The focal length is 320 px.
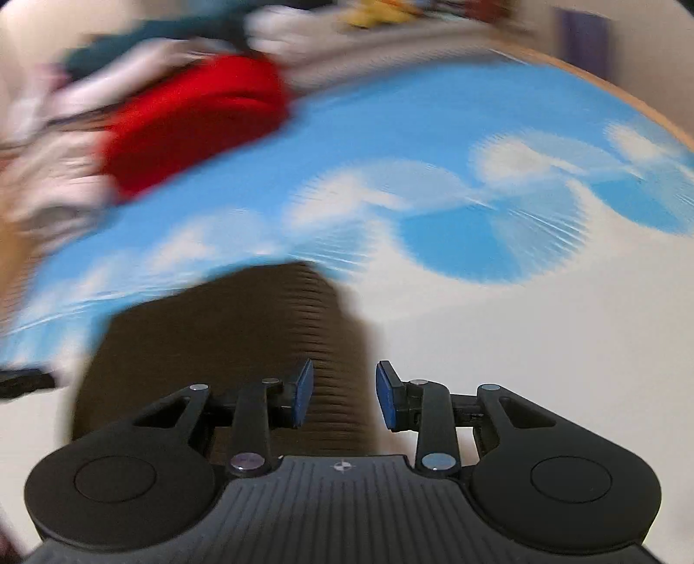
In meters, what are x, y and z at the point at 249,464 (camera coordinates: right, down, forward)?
(-0.019, 0.034, 0.056)

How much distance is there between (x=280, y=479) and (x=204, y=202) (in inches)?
25.55

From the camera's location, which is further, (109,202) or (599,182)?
(109,202)

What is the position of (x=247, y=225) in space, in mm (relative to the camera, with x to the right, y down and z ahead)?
(-155, -106, 487)

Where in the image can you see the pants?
(226,339)

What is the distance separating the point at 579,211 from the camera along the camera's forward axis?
0.32 metres

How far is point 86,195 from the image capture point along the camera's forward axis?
690mm

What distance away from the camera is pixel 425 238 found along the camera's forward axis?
36.2 centimetres

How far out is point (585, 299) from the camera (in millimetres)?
253

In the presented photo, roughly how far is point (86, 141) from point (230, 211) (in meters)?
0.64

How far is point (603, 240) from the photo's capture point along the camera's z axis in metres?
0.28

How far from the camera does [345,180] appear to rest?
489 millimetres

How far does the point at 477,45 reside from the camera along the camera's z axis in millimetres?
873

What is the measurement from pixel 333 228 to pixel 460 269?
17.9 centimetres

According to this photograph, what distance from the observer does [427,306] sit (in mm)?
305

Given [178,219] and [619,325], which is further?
[178,219]

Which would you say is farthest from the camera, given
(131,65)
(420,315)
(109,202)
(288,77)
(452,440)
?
(288,77)

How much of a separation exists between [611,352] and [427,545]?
0.938 ft
